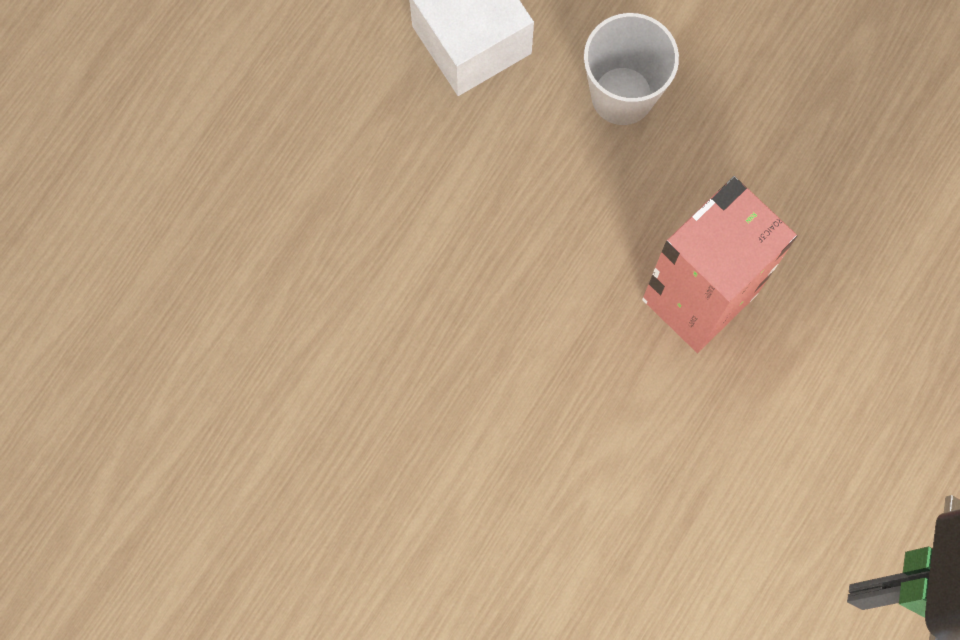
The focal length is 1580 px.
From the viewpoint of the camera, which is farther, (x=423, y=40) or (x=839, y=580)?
(x=423, y=40)

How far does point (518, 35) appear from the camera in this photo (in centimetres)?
131.9

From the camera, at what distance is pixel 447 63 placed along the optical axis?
52.36 inches

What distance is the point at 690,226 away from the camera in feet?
3.785

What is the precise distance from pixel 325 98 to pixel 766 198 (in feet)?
1.272

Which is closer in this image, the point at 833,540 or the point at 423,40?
the point at 833,540

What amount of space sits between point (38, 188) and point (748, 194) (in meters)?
0.604

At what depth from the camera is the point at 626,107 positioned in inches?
51.06

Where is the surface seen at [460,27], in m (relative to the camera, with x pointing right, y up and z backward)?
(-0.016, 0.242, -1.309)

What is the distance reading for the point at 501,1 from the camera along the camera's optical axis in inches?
51.74

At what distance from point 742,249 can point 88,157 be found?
1.875 feet

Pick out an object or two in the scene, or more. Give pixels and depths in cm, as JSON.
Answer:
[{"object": "box", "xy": [717, 263], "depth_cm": 114.7}]

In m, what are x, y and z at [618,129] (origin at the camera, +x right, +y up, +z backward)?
(0.119, 0.164, -1.361)

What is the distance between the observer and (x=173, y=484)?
1292 millimetres

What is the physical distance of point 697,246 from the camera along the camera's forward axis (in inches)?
45.29

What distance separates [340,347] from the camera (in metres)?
1.318

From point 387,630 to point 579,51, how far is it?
20.46 inches
